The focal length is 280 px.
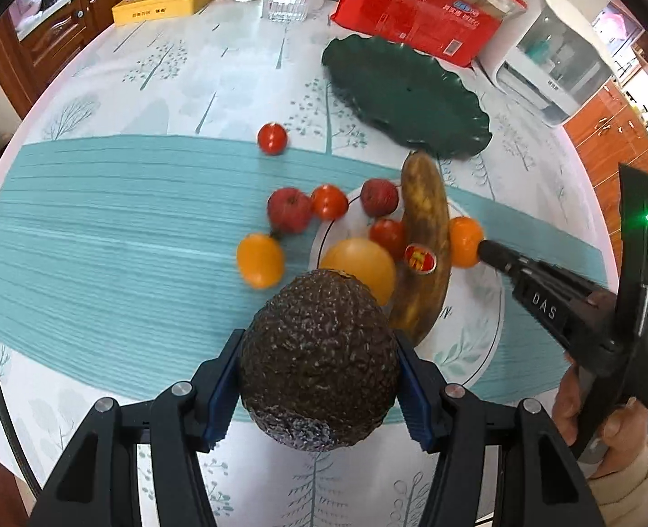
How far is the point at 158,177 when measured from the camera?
0.202 metres

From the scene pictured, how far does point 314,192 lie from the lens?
20.9cm

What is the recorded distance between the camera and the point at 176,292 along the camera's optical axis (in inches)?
7.10

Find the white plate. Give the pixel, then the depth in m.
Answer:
[475,320], 0.231 m

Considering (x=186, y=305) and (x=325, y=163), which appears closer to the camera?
(x=186, y=305)

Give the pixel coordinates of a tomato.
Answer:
(272, 139)

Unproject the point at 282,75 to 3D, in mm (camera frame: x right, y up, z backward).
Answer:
(-47, 222, -273)

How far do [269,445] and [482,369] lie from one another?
0.641 ft

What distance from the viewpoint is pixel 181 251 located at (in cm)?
19.0

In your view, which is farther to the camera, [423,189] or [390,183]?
[390,183]

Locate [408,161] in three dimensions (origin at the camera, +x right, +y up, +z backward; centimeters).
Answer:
(5.9, 7.0, -17.8)

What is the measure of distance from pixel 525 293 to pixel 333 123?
0.235 meters

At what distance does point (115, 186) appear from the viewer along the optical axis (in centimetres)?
19.0

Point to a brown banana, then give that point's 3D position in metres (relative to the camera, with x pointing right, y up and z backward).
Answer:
(425,230), at (0.068, 0.022, -0.178)

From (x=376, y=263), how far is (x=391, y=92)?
9.89 inches

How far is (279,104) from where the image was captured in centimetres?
25.6

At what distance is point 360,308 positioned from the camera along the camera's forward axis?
0.091m

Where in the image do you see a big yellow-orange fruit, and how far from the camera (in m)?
(362, 261), 0.169 m

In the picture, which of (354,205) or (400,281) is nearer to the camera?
(400,281)

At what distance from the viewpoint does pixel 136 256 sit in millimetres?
179

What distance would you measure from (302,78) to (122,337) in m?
0.323

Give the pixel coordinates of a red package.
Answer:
(412, 7)
